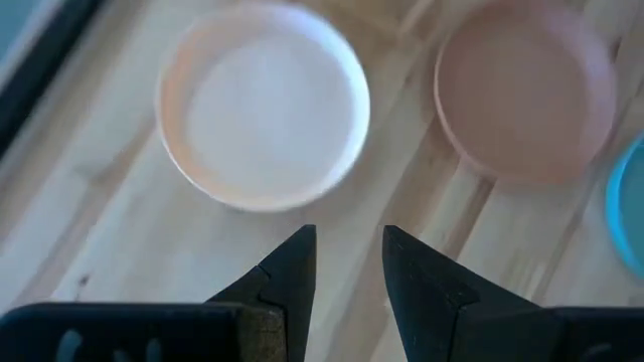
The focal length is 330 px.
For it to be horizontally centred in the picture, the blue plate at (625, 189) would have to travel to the left.
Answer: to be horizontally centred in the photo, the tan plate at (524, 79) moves left.
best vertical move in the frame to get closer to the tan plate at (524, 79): up
